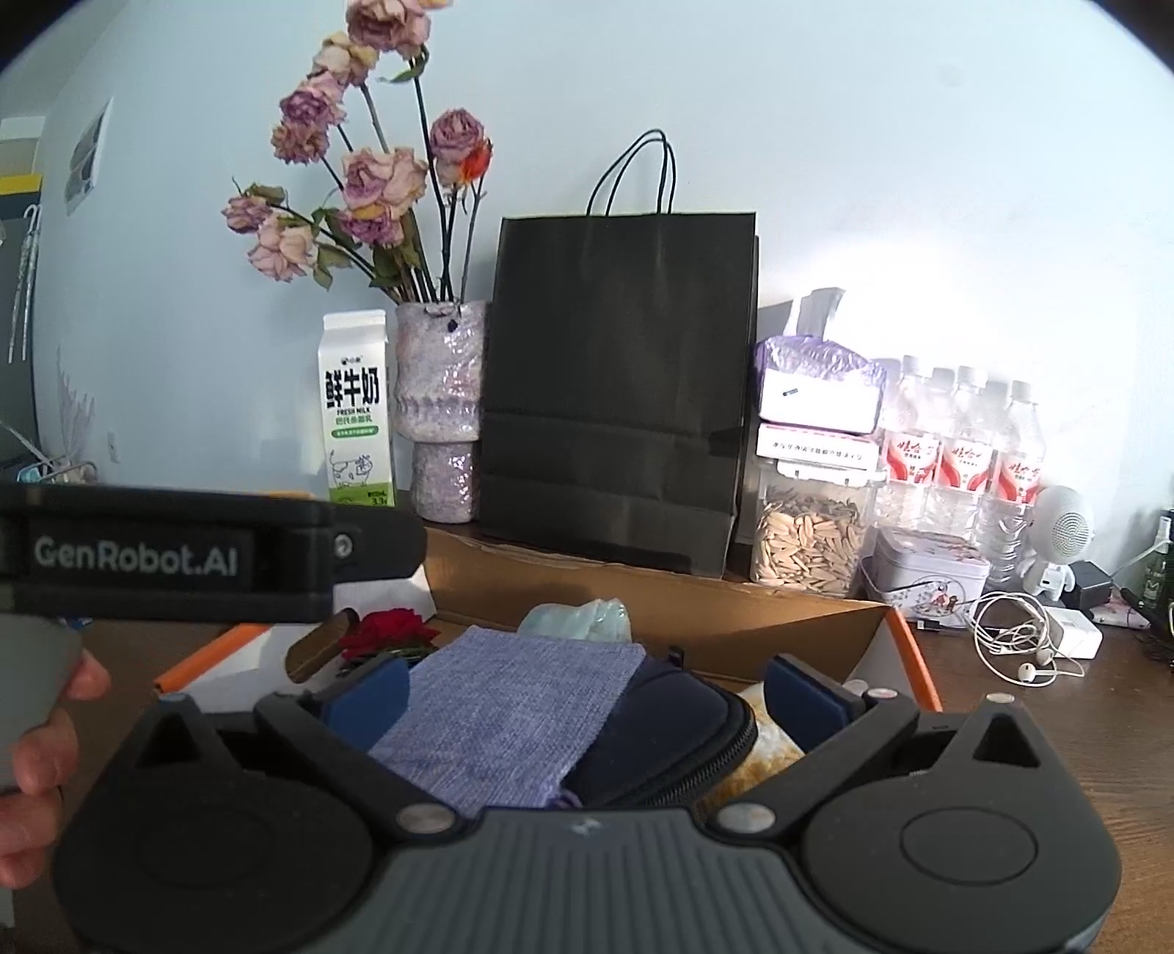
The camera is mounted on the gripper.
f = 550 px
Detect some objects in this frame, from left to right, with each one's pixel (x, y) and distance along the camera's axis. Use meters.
- milk carton: [354, 382]; 0.516 m
- red flower: [379, 631]; 0.286 m
- red flower: [477, 164]; 0.348 m
- blue cloth: [491, 718]; 0.198 m
- black paper bag: [615, 407]; 0.491 m
- cardboard box: [727, 632]; 0.332 m
- cardboard box: [789, 398]; 0.406 m
- clear plastic jar: [813, 523]; 0.445 m
- cardboard box: [822, 448]; 0.392 m
- clear plastic bottle: [911, 445]; 0.454 m
- clear plastic bottle: [942, 379]; 0.450 m
- clear plastic bottle: [954, 500]; 0.458 m
- clear plastic bottle: [995, 393]; 0.429 m
- clear plastic bottle: [1004, 512]; 0.436 m

